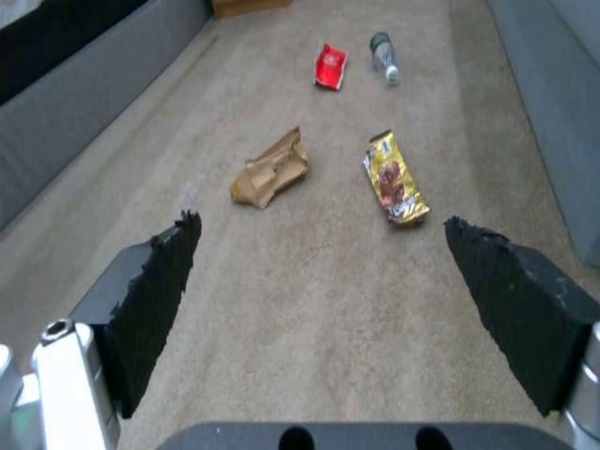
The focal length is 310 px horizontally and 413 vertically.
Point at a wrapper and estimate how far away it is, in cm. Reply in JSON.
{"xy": [395, 179], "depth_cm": 59.3}
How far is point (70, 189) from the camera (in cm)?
86.4
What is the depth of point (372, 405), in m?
0.381
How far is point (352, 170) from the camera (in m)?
0.655
